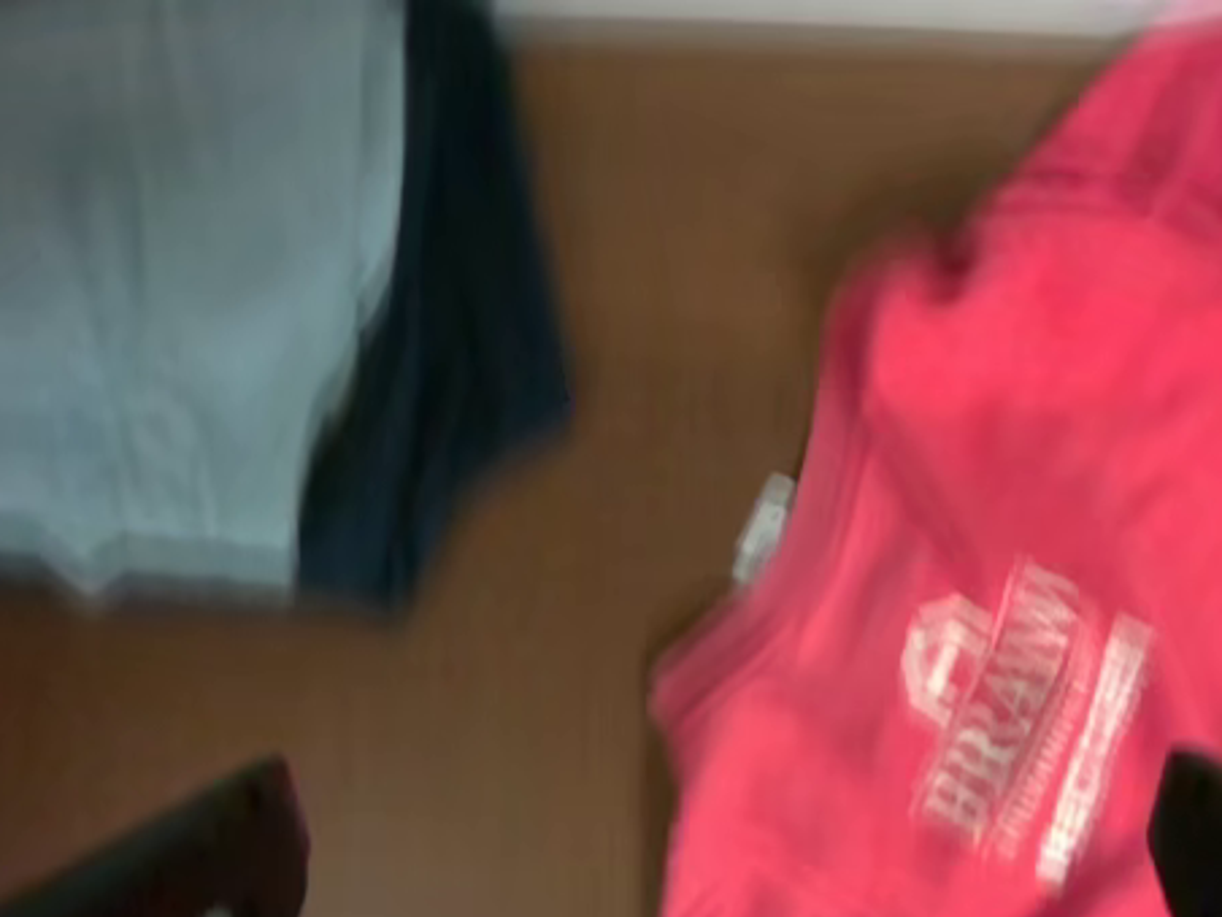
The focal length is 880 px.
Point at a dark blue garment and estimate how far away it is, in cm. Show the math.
Location: (458, 374)
Endpoints: (404, 603), (510, 98)
Size in the image = sqrt((510 - 404)^2 + (603 - 98)^2) = 516 px
True size: about 21.1 cm
Distance = focal length * true size / size in the image = 880 * 21.1 / 516 = 36.0 cm
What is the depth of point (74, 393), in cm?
29.2
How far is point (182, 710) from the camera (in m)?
0.35
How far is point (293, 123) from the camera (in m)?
0.29
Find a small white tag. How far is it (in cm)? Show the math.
Location: (761, 539)
Endpoints: (739, 583), (788, 477)
Size in the image = sqrt((788 - 739)^2 + (583 - 477)^2) = 117 px
True size: about 4.8 cm
Distance = focal length * true size / size in the image = 880 * 4.8 / 117 = 36.1 cm
